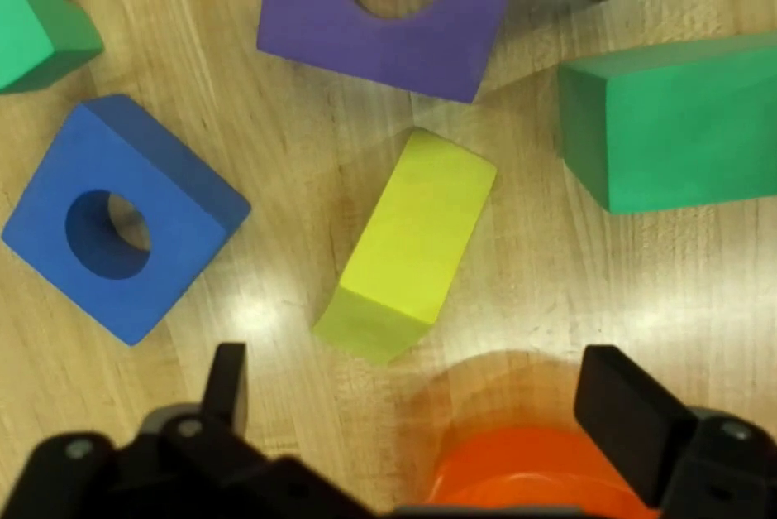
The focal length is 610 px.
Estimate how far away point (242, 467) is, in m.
0.099
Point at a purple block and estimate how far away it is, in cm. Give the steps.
Position in the image: (420, 52)
Opposite edges: (264, 51), (490, 51)
Apparent size = 490 - 264 = 226 px
Physical size ≈ 7.5 cm
Distance = focal length * physical size / apparent size = 610 * 7.5 / 226 = 20.2 cm
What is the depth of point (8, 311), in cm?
32.5
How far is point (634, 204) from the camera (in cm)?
16.4
